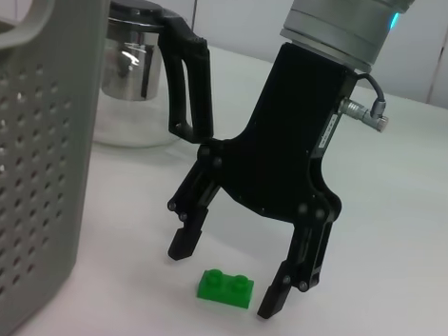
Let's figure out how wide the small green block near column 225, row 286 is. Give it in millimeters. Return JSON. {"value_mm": 17}
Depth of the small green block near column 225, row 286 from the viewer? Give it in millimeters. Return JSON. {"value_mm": 345}
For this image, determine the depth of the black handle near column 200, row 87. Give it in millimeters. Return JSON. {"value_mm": 486}
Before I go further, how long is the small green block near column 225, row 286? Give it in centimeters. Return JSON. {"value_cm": 3.2}
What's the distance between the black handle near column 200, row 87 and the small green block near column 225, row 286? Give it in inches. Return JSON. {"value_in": 7.5}
